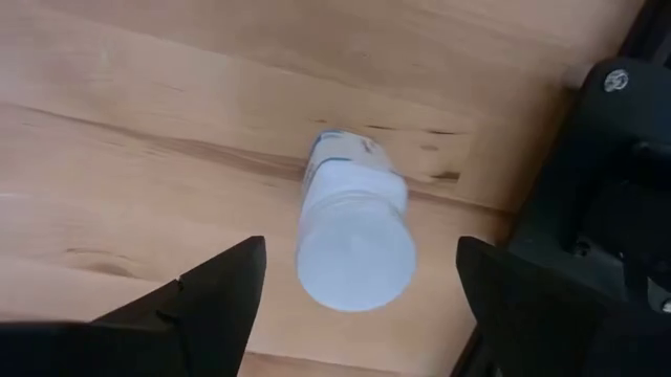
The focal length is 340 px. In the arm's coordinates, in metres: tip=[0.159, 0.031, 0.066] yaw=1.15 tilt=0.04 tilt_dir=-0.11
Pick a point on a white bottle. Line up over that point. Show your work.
White bottle: pixel (354, 256)
Going straight down, the gripper lands at: (365, 248)
Gap right in the image ≈ -0.004 m
Gap up in the image ≈ -0.002 m
Image right, in the arm's axes = (cos(yaw), sin(yaw)) = (cos(1.15), sin(1.15)) = (0.408, 0.913)
Image up, in the arm's axes = (-sin(yaw), cos(yaw)) = (-0.913, 0.408)
Move = gap right * image right + gap up * image up = -0.004 * (0.408, 0.913) + (-0.002) * (-0.913, 0.408) = (0.000, -0.004) m
New position = tip + move = (0.159, 0.031) + (0.000, -0.004) = (0.159, 0.027) m
Distance to move = sqrt(0.000^2 + (-0.004)^2) = 0.004 m
Lined up before the move (within 0.02 m)? 0.004 < 0.02, so yes
